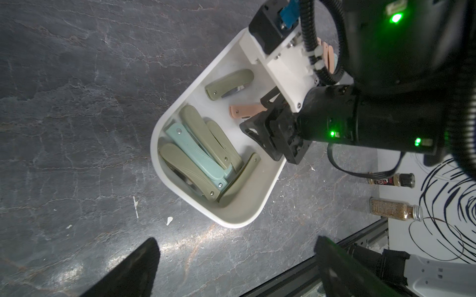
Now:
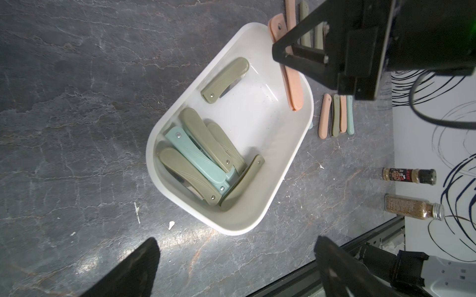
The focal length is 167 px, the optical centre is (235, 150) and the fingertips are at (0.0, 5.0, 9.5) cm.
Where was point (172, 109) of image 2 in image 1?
[174, 105]
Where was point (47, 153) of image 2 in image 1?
[47, 142]
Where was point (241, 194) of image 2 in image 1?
[238, 190]
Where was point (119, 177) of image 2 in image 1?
[119, 170]
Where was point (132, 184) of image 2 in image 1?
[131, 177]
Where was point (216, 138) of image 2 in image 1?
[215, 135]
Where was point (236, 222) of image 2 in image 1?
[235, 216]
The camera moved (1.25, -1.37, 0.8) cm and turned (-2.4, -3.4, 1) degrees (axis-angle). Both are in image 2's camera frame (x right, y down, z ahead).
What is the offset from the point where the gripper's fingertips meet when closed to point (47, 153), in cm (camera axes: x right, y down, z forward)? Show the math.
In image 1: (47, 142)
Lens distortion: small
Without the rotation = (47, 142) rotated by (2.4, 3.4, -1) degrees = (68, 139)
Shift in x = 68 - 47 = 21 px
Pixels from centre = 68 - 235 = -167 px
Depth = (focal length * move right - pixels from centre * move ahead) / shift = (167 * 1.25 - (-167) * 0.8) / 21 = (208.75 - (-133.6)) / 21 = 342.35 / 21 = 16.3 cm
Right of the camera: about -18.5 cm
Down from the camera: about 0.3 cm
From the fingertips = (right, down, depth) - fingertips = (-18.5, 0.3, 16.3) - (0.0, 5.0, 9.5) = (-18.5, -4.7, 6.8) cm
Is that point where the fingertips would close? no
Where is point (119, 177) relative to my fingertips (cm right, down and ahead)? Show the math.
In image 1: (119, 170)
Lens distortion: small
Without the rotation = (119, 170) rotated by (2.4, 3.4, -1) degrees = (134, 164)
Shift in x = 134 - 119 = 15 px
Pixels from centre = 134 - 235 = -101 px
Depth = (focal length * move right - pixels from centre * move ahead) / shift = (167 * 1.25 - (-101) * 0.8) / 15 = (208.75 - (-80.8)) / 15 = 289.55 / 15 = 19.3 cm
Right of the camera: about -13.5 cm
Down from the camera: about 3.0 cm
From the fingertips = (right, down, depth) - fingertips = (-13.5, 3.0, 19.3) - (0.0, 5.0, 9.5) = (-13.5, -2.0, 9.8) cm
Is that point where the fingertips would close? no
